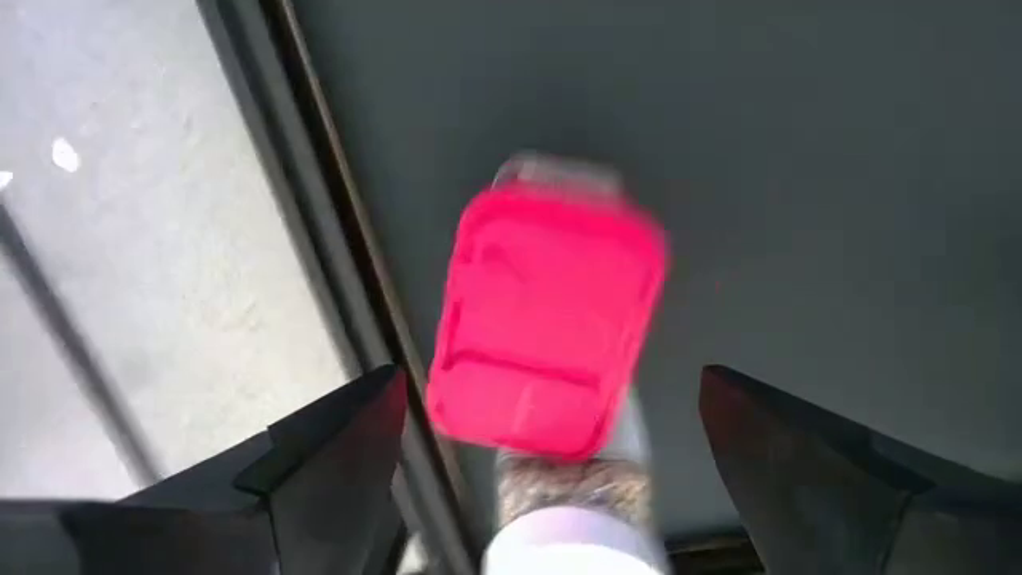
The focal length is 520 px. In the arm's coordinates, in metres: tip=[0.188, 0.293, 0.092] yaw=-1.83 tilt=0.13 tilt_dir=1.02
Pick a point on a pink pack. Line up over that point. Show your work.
Pink pack: pixel (545, 320)
Spot straight below the gripper: (565, 357)
Error right in the image ≈ -0.005 m
Error up in the image ≈ 0.009 m
Image right, in the arm's axes = (cos(yaw), sin(yaw)) = (cos(-1.83), sin(-1.83)) = (-0.256, -0.967)
Image up, in the arm's axes = (-sin(yaw), cos(yaw)) = (0.967, -0.256)
Move = error right * image right + error up * image up = -0.005 * (-0.256, -0.967) + 0.009 * (0.967, -0.256) = (0.010, 0.003) m
New position = tip + move = (0.188, 0.293) + (0.010, 0.003) = (0.198, 0.296) m
Length of the move = sqrt(0.010^2 + 0.003^2) = 0.010 m
Already lined up (within 0.02 m)? 0.010 < 0.02, so yes
